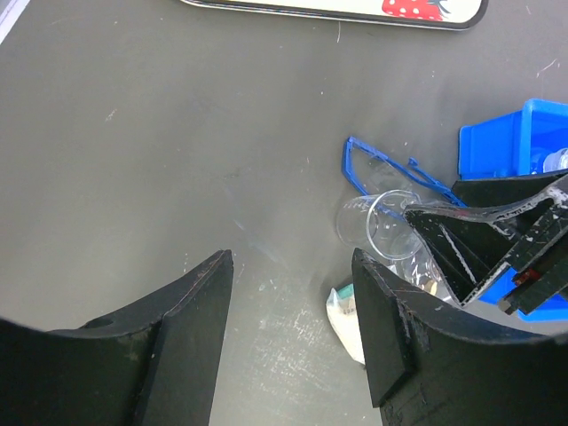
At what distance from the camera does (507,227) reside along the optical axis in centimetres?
18.4

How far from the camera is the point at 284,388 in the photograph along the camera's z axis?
32.8 centimetres

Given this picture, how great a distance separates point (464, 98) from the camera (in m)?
0.389

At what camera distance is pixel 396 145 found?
36.3 centimetres

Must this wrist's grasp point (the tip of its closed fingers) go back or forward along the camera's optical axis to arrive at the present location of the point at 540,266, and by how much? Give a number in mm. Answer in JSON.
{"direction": "forward", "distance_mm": 39}

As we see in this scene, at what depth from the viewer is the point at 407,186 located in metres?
0.367

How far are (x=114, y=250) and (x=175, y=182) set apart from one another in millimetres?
76

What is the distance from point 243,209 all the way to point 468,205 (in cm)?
19.1

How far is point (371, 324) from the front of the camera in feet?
0.365

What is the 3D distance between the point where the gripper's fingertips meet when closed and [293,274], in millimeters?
186

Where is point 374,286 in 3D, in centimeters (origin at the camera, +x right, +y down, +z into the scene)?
(2.6, 2.2, 10.4)

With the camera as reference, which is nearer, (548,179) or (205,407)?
(205,407)

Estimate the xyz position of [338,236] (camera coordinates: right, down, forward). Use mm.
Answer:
(49, 23, 344)

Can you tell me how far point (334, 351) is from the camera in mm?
342

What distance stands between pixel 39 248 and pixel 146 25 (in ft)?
0.673

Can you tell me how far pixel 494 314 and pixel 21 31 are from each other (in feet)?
1.758

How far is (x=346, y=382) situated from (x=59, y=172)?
323mm

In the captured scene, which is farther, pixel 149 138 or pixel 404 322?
pixel 149 138

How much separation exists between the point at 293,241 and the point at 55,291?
0.202m

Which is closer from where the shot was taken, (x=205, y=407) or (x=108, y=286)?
(x=205, y=407)

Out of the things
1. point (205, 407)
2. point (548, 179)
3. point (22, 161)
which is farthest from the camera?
point (22, 161)

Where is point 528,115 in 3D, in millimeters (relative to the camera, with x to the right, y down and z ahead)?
(214, -87, 306)

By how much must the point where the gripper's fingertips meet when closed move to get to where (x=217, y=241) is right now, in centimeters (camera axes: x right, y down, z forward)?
(-6.4, 0.6, 16.2)

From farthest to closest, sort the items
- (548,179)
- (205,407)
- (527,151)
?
(527,151)
(548,179)
(205,407)

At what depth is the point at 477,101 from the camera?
1.293ft

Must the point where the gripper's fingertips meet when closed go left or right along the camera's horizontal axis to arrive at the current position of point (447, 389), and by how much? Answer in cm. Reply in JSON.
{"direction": "right", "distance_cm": 2.6}

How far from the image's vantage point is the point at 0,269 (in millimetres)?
264
